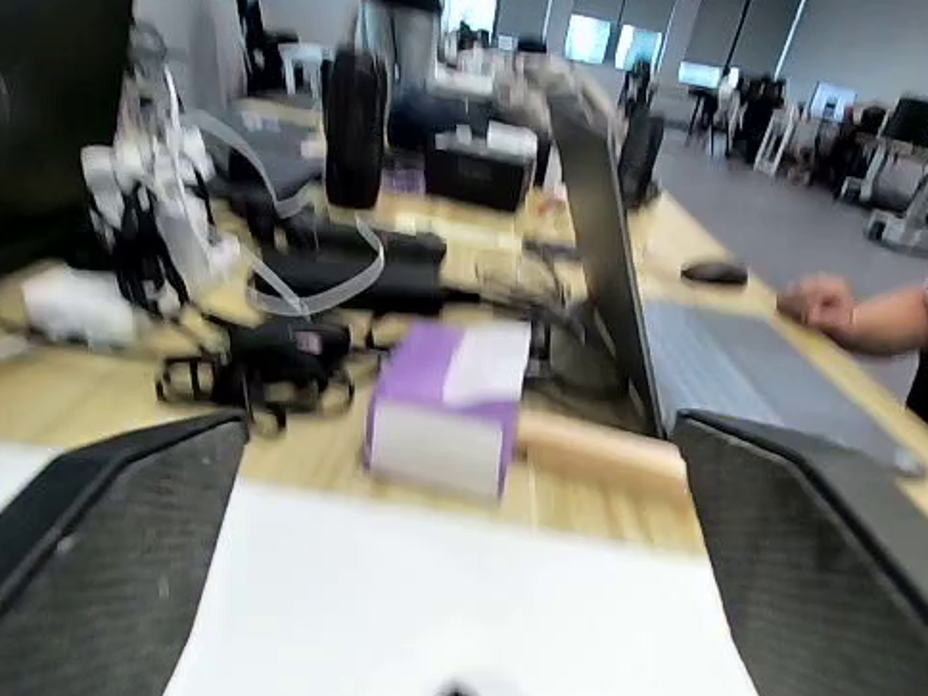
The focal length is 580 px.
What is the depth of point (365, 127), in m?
0.909
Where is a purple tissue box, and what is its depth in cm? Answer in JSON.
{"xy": [443, 413], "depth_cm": 37.4}
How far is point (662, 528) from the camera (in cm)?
39.8
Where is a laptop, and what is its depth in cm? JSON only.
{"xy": [685, 359], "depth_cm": 63.0}
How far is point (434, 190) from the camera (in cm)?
112.9
